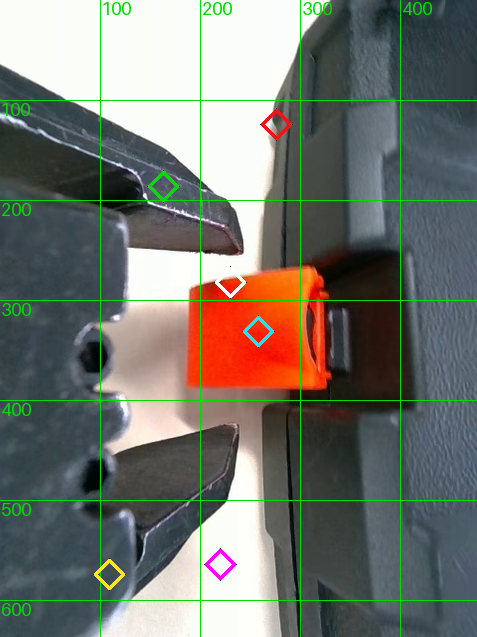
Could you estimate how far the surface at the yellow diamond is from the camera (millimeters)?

Approx. 56 mm

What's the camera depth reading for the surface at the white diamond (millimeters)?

Approx. 98 mm

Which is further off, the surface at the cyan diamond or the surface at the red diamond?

The surface at the red diamond

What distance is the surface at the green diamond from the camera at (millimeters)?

Approx. 65 mm

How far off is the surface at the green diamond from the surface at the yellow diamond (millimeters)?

Approx. 60 mm

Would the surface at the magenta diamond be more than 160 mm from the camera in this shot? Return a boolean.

False

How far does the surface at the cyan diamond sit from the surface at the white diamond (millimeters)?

Approx. 15 mm

